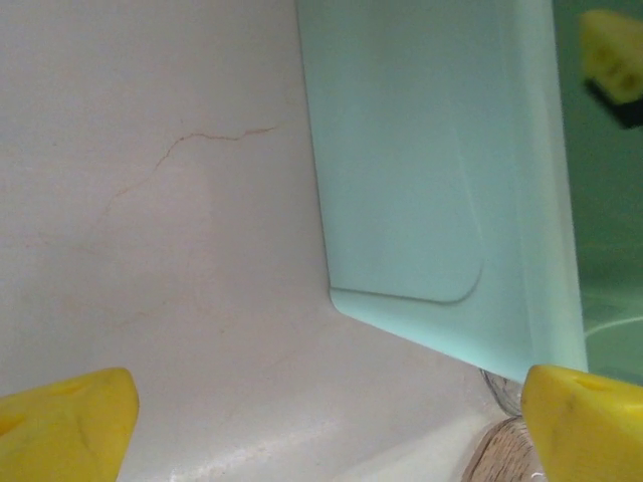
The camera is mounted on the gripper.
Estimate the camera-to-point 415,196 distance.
Approximately 20.3 cm.

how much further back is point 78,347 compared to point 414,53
Around 3.2 cm, I think.

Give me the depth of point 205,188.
It's roughly 25.9 cm from the lens.

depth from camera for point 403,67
Estimated at 19.8 cm.

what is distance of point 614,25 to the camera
I'd say 20.5 cm.

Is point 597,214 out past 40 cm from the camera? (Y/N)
N

